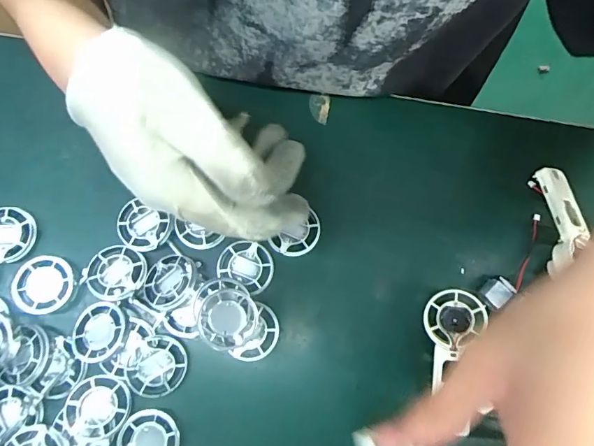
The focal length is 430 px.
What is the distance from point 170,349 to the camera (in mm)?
287

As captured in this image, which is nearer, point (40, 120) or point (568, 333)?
point (568, 333)

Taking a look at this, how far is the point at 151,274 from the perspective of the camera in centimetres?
29.7

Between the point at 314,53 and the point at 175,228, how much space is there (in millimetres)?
152

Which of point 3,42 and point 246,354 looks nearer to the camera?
point 246,354

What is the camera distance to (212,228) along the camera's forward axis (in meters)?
0.22

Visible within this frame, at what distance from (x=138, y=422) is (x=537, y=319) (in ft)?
0.80

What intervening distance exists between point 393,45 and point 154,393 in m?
0.27

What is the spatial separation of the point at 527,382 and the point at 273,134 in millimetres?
181

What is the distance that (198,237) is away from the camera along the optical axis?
305 millimetres

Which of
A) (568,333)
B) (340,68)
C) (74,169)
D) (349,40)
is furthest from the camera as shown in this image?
(74,169)

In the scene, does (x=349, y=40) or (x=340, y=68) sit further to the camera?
(x=340, y=68)

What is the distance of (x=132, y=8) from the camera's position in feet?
0.84

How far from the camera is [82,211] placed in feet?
1.03

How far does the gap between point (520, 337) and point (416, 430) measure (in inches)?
2.19

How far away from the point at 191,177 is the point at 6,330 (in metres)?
0.18

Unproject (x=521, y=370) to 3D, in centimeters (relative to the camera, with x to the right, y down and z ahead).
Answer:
(8.2, 5.4, 15.6)

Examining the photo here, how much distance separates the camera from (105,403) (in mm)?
277

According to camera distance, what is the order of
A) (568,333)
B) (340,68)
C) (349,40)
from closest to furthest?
(568,333)
(349,40)
(340,68)

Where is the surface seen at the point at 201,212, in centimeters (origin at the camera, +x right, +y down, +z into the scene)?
(-4.8, -0.5, 21.7)

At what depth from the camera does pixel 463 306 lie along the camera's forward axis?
0.938ft

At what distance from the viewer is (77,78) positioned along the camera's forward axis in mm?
214

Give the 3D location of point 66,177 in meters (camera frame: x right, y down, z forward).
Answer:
(-0.175, -0.034, 0.324)
